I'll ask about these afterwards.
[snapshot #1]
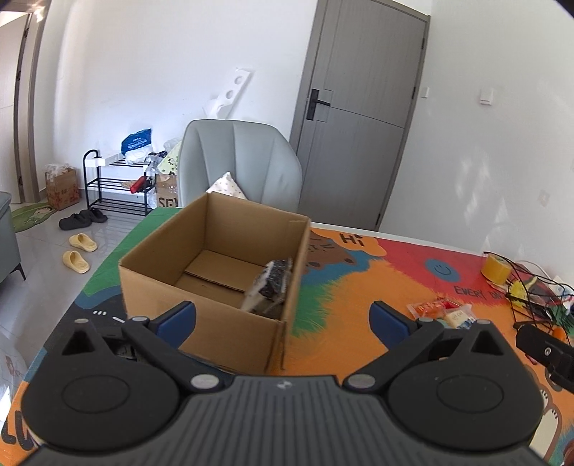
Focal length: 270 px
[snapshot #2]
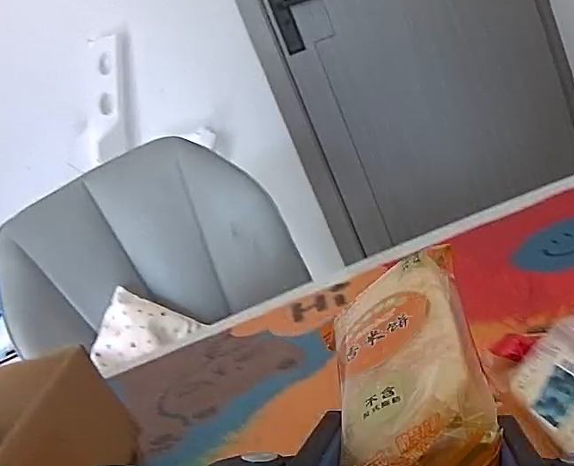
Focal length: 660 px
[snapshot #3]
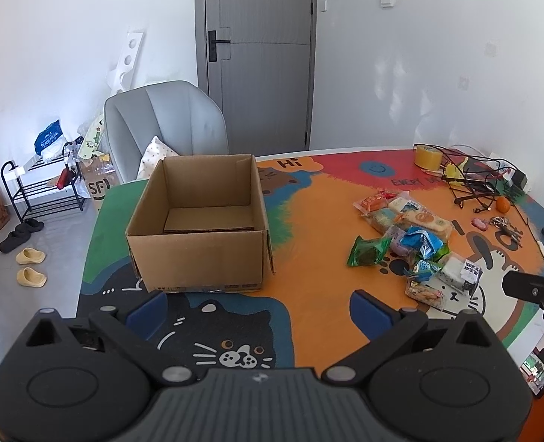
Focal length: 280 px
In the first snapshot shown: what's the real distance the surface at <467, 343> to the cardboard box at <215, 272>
0.337m.
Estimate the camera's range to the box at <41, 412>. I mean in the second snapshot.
0.359m.
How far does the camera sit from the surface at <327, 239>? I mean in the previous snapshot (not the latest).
2.093m.
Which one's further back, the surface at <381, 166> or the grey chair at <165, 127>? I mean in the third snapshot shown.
The grey chair at <165, 127>.
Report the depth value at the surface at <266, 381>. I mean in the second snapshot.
0.490m.
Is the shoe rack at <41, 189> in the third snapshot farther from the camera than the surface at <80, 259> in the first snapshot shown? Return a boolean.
True
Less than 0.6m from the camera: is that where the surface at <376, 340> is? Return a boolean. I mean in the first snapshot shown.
True
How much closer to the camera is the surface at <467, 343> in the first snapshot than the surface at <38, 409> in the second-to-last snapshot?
0.288m.
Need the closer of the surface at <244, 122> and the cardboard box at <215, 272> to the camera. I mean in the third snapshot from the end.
The cardboard box at <215, 272>.
